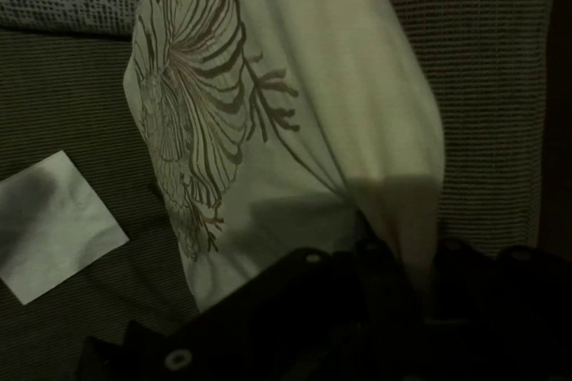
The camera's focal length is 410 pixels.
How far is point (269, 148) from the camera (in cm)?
21.2
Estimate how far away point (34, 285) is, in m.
0.618
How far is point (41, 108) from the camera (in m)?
0.591
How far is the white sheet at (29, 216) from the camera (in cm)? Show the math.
Real size ~ 17.1 cm
Edges: (6, 178), (68, 278)
Size in the image = sqrt((68 - 6)**2 + (278 - 178)**2) = 118 px
Depth = focal length * real size / size in the image = 410 * 17.1 / 118 = 59.4 cm
